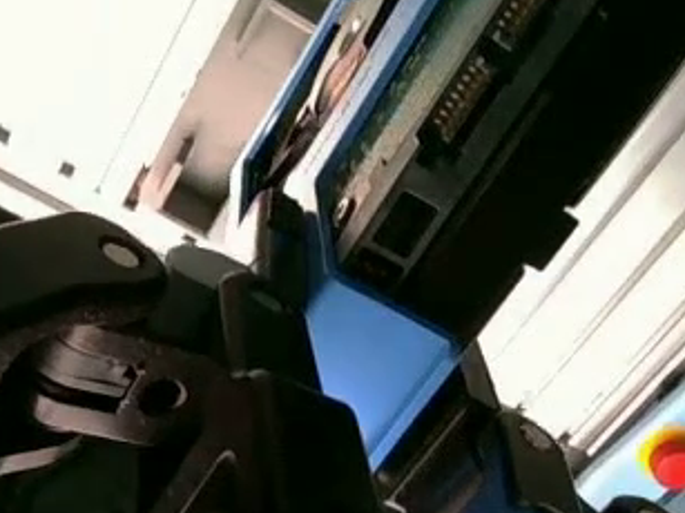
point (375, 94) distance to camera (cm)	16.2
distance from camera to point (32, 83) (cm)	48.0
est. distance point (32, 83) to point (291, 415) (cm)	43.5
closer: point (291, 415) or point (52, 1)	point (291, 415)
